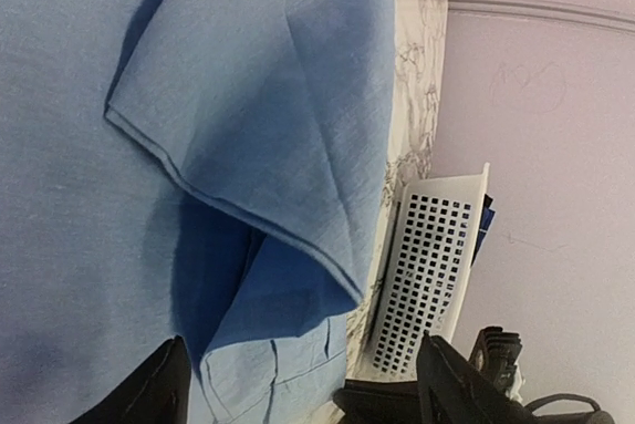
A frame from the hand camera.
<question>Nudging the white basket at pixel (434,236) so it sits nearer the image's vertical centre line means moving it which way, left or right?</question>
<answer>left</answer>
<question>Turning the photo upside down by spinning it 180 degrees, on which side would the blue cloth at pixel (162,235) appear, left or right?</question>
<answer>right</answer>
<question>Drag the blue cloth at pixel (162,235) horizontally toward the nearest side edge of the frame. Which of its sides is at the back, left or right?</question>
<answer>right</answer>
